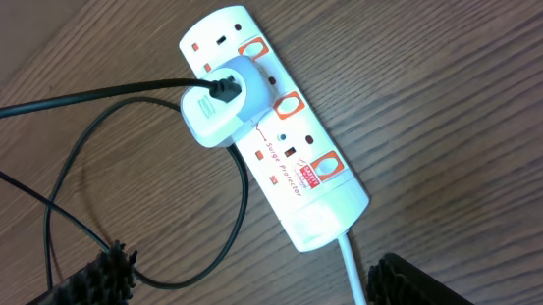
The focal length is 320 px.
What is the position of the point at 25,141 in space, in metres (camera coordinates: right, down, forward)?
(-0.296, -0.013, 0.369)

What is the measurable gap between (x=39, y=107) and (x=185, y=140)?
0.163 metres

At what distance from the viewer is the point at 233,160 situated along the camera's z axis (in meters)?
0.290

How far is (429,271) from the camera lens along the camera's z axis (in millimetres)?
242

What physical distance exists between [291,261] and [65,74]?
0.320m

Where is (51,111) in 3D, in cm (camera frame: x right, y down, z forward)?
(-25.5, -4.8, 35.7)

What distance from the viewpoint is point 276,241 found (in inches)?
10.93

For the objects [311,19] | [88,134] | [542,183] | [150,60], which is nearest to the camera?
[542,183]

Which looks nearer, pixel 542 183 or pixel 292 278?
pixel 542 183

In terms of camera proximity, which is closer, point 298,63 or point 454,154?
point 454,154

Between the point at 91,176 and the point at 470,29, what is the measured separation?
0.373m

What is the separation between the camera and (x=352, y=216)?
0.767 feet

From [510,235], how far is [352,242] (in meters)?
0.108

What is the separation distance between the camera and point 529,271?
0.225 m

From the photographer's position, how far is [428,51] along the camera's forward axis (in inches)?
9.47

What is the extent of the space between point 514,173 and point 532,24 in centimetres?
10.4

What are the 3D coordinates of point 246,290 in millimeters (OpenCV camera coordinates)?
(-22, 124, 285)

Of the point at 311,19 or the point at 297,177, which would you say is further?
the point at 311,19

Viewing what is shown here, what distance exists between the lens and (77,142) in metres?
0.339

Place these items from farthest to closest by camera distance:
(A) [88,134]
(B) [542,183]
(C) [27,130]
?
(C) [27,130]
(A) [88,134]
(B) [542,183]

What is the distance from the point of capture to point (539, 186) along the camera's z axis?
224 mm

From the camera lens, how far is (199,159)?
300 mm

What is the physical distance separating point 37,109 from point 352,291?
9.17 inches
